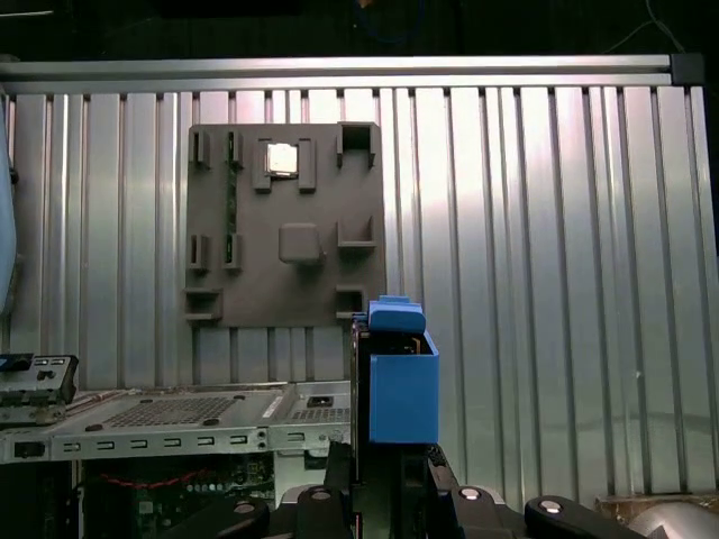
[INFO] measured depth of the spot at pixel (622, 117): 500 mm
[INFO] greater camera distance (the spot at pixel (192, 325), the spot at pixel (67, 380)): the spot at pixel (192, 325)
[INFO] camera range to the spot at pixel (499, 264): 479 mm
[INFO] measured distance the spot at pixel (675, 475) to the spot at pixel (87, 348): 638 mm
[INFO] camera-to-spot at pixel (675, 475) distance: 472 mm
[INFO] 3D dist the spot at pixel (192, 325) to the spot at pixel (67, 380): 137 mm
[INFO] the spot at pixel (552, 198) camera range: 487 mm
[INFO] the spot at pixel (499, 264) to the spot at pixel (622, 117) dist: 225 mm
